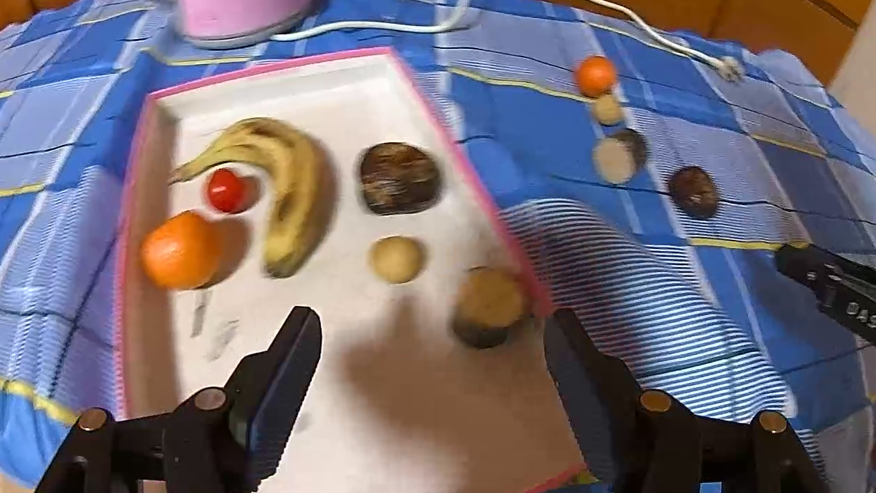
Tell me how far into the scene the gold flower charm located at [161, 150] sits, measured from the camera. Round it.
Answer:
No gold flower charm in view
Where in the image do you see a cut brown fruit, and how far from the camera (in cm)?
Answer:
[491, 306], 18 centimeters
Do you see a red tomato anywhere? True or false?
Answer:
True
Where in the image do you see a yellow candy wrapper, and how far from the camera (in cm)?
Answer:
Not in frame
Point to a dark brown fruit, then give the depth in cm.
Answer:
[400, 177], 23 centimeters
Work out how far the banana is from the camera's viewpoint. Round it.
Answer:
About 22 centimeters
